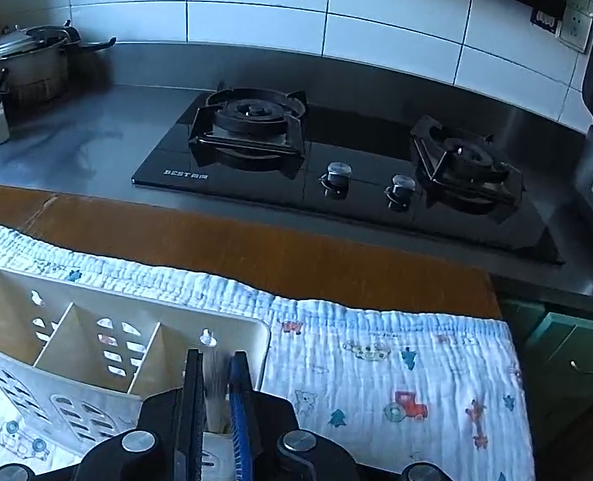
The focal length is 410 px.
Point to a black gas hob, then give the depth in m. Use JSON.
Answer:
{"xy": [345, 169], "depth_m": 0.652}

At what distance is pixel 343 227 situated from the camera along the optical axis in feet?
1.93

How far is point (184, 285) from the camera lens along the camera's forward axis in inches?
16.72

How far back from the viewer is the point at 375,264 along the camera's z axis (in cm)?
51.6

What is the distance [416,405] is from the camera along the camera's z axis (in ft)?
1.17

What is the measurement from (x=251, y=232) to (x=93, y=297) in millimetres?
310

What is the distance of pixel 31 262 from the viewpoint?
0.42 m

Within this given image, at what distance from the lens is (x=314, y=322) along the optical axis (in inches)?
16.33

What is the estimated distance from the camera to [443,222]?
64.1 centimetres

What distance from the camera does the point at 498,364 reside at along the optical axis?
405mm

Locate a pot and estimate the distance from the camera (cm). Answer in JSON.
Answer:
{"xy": [26, 66], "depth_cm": 72.7}

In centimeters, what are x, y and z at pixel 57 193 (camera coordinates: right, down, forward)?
(-35.5, -7.6, 53.7)

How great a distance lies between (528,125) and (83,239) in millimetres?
1031

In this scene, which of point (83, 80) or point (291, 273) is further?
point (83, 80)

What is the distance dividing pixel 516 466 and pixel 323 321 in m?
0.26

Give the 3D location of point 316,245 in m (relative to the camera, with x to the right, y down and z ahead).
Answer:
(0.026, 0.006, 0.527)

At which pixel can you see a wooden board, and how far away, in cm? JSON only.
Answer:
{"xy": [212, 235], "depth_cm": 51.1}

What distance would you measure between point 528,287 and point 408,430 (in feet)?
1.20

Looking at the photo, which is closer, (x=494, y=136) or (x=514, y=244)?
(x=514, y=244)

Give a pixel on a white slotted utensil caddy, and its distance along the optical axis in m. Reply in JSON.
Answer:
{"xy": [106, 348], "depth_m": 0.256}

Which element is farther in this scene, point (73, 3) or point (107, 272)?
point (73, 3)

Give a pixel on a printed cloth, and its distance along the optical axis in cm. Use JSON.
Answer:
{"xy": [398, 407], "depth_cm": 35.2}
